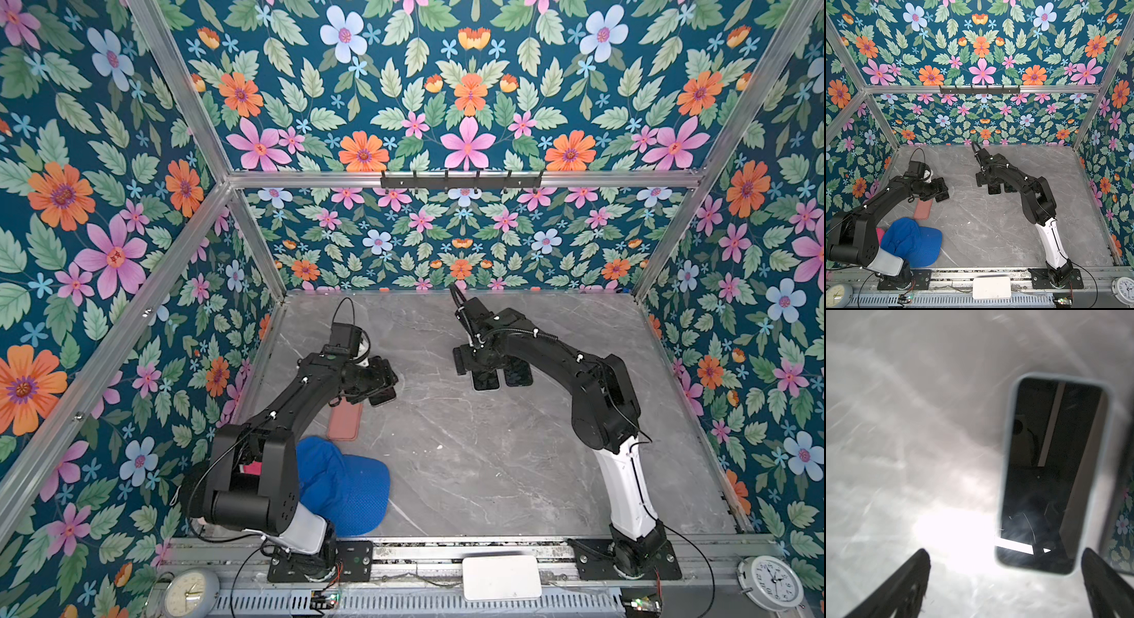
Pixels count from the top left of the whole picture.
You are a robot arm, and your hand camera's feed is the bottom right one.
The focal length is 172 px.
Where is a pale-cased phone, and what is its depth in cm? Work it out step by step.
Pixel: (1049, 475)
Opposite edges: (1034, 570), (1065, 380)
Span in the image = sqrt((1065 - 1034)^2 + (570 - 380)^2) = 193 px
Physical span: about 15.7 cm
Depth = focal length * physical span / span in the image = 172 * 15.7 / 193 = 14.0 cm
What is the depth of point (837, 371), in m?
0.141
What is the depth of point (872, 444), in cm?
14.9
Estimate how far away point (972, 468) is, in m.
0.148
